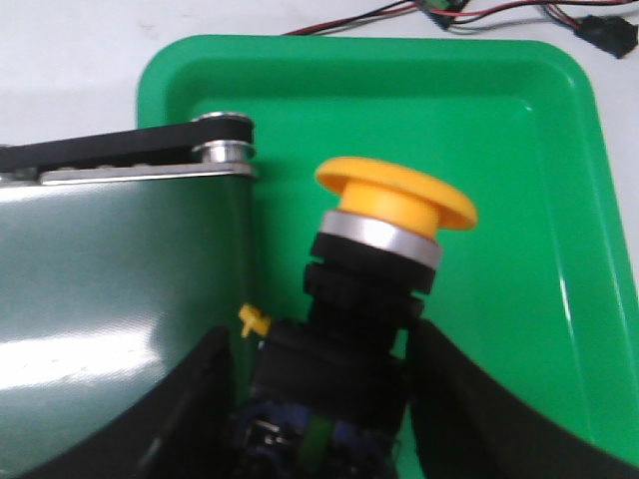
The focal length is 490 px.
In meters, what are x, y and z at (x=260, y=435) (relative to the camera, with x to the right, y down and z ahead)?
(-0.008, 0.031, 0.073)

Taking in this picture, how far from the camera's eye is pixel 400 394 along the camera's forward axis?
82 millimetres

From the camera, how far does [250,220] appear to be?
0.673ft

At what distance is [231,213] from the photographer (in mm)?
200

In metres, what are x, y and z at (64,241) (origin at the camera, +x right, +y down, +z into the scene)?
(-0.093, 0.005, 0.183)

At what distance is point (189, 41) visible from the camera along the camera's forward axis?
252mm

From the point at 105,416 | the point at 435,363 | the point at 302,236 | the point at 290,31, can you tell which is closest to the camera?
the point at 435,363

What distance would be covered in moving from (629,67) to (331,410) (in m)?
0.369

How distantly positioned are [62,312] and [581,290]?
27.3cm

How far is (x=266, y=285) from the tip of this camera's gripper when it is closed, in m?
0.149

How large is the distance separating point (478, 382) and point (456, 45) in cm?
24.5

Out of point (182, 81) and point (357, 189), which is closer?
point (357, 189)

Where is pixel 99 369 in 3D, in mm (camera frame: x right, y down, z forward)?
(-78, 51, 178)

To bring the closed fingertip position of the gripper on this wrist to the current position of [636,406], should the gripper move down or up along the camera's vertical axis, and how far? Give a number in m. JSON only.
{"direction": "down", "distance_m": 0.064}

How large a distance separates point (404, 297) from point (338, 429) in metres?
0.030

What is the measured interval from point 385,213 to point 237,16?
234 millimetres

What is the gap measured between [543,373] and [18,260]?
273 millimetres

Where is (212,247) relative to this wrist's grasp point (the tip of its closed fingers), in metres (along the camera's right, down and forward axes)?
(-0.044, -0.024, 0.079)

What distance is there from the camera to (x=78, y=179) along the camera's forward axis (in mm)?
190

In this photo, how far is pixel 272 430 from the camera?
0.288ft

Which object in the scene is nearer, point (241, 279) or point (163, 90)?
point (241, 279)

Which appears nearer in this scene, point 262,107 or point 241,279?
point 241,279

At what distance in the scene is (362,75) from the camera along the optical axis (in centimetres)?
28.2

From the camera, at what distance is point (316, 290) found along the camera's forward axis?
4.25 inches

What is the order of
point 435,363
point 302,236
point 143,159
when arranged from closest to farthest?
point 435,363 < point 143,159 < point 302,236

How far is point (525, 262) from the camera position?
30.1 cm

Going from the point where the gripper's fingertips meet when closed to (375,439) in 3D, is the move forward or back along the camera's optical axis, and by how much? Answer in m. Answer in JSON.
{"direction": "back", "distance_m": 0.027}
